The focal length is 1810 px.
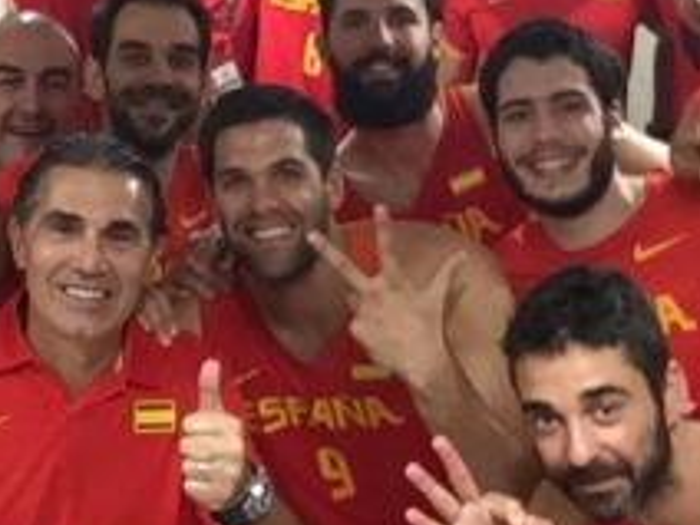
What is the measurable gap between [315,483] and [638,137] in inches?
40.6

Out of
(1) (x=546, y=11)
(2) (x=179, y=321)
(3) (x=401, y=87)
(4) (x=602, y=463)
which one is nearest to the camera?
(4) (x=602, y=463)

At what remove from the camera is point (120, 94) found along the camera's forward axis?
144 inches

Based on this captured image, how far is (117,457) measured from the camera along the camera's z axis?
277 centimetres

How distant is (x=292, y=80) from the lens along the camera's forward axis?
481 cm

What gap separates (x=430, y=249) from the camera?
3.12m

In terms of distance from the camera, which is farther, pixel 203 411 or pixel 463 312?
pixel 463 312

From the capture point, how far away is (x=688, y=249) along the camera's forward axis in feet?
10.4

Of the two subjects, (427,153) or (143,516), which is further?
(427,153)

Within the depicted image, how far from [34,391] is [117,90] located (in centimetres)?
105

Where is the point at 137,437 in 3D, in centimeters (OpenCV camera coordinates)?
(-33, 27, 278)

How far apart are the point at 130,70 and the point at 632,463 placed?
1.56 m

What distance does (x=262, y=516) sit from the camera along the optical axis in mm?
2679

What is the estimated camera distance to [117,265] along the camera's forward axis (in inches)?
109

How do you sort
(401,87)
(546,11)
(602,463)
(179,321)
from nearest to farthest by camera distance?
1. (602,463)
2. (179,321)
3. (401,87)
4. (546,11)

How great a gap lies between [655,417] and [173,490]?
755 mm

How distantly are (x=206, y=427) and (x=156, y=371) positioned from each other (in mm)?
282

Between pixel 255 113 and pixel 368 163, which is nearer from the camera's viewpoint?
pixel 255 113

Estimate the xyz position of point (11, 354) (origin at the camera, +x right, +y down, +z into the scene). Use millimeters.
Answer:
(-524, 143, 2766)

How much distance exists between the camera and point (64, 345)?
2.79 meters

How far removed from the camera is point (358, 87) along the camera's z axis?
3.77 m

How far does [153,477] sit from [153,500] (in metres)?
0.04

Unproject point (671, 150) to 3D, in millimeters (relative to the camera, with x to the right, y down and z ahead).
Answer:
(561, -195, 3277)
